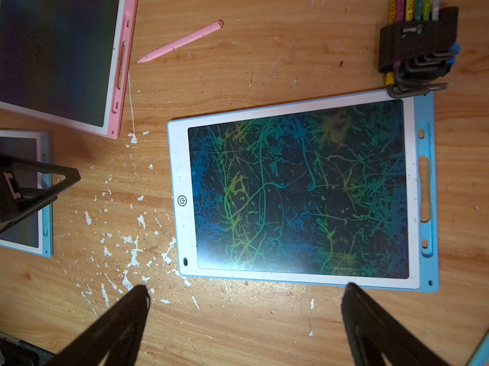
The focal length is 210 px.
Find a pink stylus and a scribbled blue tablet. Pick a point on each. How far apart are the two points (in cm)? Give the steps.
Pink stylus: pixel (181, 41), depth ≈ 25.6 cm
Scribbled blue tablet: pixel (298, 190), depth ≈ 22.8 cm
Gap in the image plane ≈ 22.1 cm
Depth gap = 25.6 - 22.8 = 2.8 cm
Total distance = sqrt(gap in the image plane^2 + depth gap^2) = sqrt(22.1^2 + 2.8^2) = 22.3 cm
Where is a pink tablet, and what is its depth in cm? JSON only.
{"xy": [53, 60], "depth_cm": 31.2}
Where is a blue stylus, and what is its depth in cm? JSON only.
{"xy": [486, 348], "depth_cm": 19.2}
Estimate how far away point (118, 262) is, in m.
0.30
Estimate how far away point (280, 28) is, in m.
0.23
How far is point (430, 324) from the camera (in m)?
0.20
